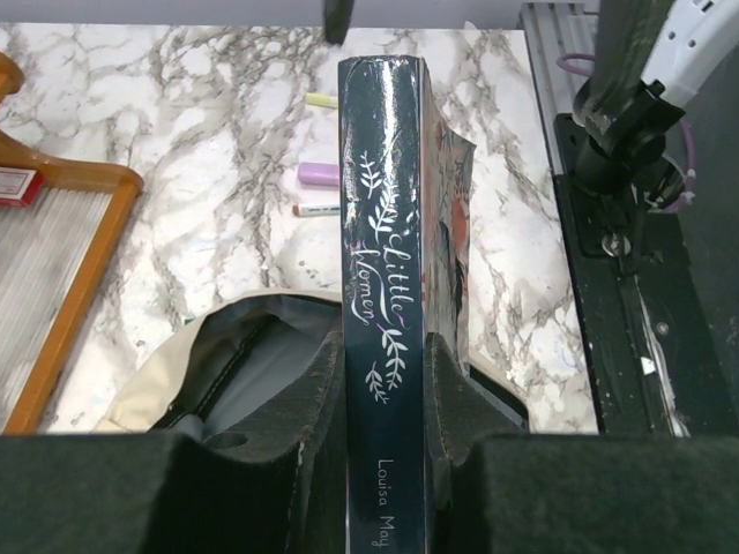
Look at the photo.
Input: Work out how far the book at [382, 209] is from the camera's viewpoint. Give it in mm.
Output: 126 mm
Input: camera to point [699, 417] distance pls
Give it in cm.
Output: 42.0 cm
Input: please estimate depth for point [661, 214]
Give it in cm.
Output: 52.1 cm
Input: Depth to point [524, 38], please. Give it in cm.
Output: 66.9 cm
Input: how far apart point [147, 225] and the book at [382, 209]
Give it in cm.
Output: 48.3 cm
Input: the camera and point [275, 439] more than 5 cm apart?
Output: yes
